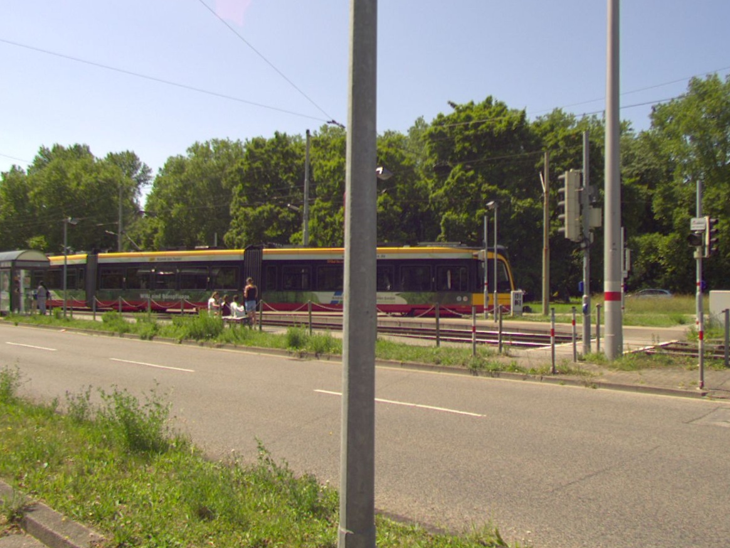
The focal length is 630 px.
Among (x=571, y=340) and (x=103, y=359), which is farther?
(x=571, y=340)

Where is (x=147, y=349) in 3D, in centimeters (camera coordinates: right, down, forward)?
(-590, 198, 1689)

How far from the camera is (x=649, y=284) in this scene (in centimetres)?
6487

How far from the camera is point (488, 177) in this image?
4750cm

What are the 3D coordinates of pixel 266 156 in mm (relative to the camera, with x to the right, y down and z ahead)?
(-9235, -10620, 58243)

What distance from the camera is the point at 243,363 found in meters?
13.7

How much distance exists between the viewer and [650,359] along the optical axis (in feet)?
37.9

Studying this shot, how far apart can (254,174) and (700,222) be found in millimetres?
45491

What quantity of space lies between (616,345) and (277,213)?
4211 cm

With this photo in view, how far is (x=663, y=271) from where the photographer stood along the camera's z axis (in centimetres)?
6497

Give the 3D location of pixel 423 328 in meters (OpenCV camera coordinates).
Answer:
(2.16, 1.98, 23.49)

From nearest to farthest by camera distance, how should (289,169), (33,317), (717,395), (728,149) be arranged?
(717,395)
(33,317)
(289,169)
(728,149)

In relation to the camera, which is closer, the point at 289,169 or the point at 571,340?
the point at 571,340

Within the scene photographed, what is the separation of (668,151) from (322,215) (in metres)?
38.8

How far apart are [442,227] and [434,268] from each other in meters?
18.6

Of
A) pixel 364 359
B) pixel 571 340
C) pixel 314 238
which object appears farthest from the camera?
pixel 314 238

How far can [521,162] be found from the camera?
155 ft

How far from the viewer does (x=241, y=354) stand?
1559 cm

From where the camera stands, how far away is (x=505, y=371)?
1127 centimetres

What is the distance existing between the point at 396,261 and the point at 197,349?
1450cm

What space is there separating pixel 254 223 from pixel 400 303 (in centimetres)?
2918

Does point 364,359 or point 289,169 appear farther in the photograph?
point 289,169

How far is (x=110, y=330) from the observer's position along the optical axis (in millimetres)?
20865
